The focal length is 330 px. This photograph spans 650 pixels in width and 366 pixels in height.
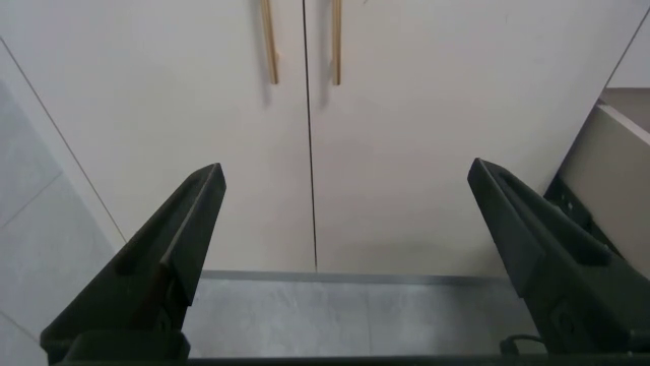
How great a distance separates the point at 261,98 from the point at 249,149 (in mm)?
89

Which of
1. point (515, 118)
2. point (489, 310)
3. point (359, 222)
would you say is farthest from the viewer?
point (489, 310)

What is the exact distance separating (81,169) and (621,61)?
766mm

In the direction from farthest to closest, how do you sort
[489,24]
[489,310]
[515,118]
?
[489,310]
[515,118]
[489,24]

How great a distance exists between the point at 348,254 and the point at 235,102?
1.238ft

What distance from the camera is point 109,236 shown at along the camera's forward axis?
2.038ft

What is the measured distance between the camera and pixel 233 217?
0.585 meters

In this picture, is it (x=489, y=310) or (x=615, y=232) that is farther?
(x=489, y=310)

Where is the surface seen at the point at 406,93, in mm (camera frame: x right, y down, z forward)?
(106, -119, 420)

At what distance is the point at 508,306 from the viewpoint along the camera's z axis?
0.760 metres

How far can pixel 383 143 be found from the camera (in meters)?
0.475

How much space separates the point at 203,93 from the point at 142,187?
221mm

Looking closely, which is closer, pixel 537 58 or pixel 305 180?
pixel 537 58

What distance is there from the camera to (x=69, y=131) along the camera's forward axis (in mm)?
463

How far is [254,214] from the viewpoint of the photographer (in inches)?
22.76

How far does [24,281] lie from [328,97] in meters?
0.507

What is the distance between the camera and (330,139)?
0.471 meters

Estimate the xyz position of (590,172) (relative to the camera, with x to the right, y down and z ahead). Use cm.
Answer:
(38.0, -1.8, 45.7)

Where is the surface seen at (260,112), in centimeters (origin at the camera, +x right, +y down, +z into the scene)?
(-8.6, -9.9, 44.2)

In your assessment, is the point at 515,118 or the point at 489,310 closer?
the point at 515,118

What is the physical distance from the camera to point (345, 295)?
0.790 metres

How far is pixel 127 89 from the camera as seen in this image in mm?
421

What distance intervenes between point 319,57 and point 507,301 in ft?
2.371
